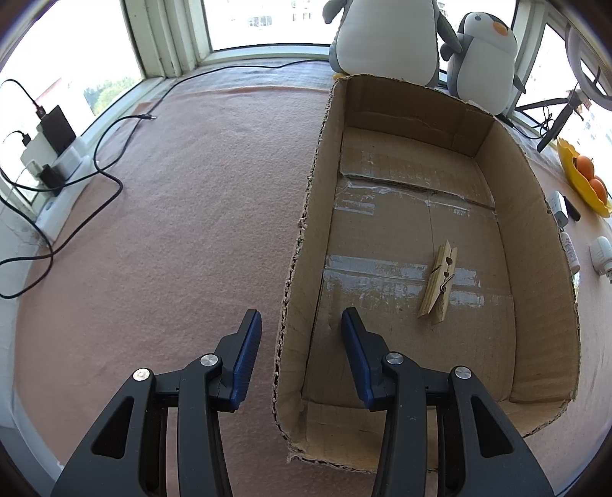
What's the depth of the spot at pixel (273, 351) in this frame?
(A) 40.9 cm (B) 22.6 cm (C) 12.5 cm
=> (C)
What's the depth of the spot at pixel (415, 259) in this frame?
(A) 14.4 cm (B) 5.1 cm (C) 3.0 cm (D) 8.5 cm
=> (A)
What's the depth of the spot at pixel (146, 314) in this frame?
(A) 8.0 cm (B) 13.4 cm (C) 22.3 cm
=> (B)
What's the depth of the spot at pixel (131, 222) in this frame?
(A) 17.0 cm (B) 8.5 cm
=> (A)
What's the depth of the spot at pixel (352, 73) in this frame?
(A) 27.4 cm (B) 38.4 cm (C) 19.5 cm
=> (A)
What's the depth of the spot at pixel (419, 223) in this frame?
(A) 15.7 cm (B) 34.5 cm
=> (A)
